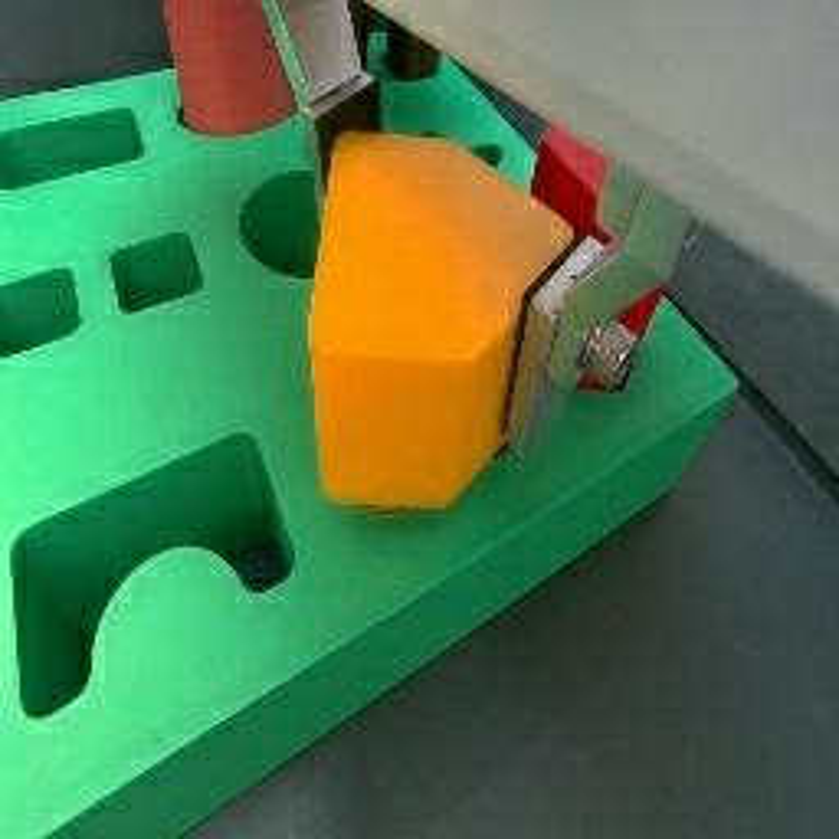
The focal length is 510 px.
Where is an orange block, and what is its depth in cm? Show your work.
Position in the image: (430, 253)
Edge pixels: (312, 307), (513, 339)
Size in pixels = sqrt((513 - 312)^2 + (339 - 307)^2) = 204 px
Physical size ≈ 4.4 cm
Depth = focal length * physical size / size in pixels = 510 * 4.4 / 204 = 11.0 cm
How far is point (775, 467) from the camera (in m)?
0.223
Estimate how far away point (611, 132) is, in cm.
7.1
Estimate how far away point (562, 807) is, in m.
0.153
